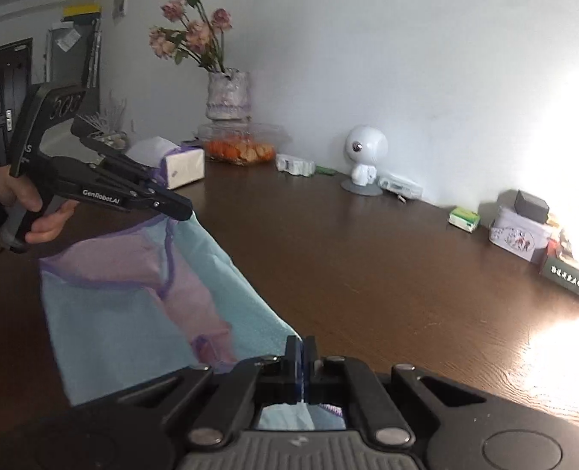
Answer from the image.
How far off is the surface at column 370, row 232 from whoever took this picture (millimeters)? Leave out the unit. 460
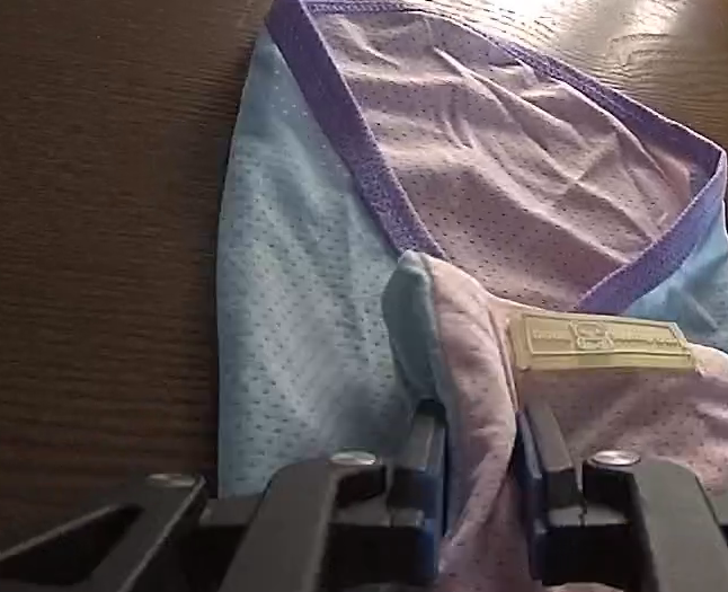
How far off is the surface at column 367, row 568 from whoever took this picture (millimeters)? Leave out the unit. 94
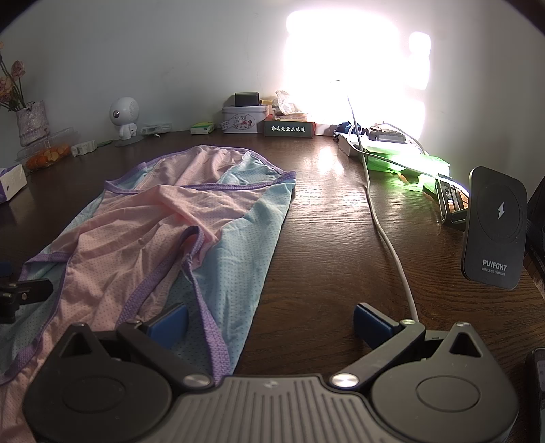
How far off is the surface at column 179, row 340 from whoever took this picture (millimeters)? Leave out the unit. 140
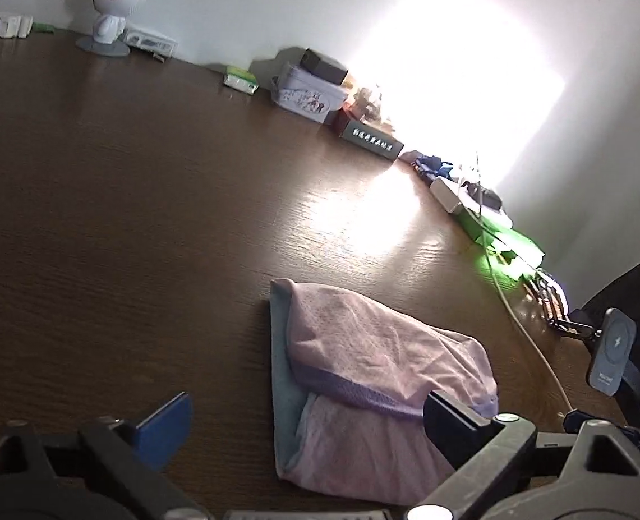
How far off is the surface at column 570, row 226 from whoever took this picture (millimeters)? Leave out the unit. 948
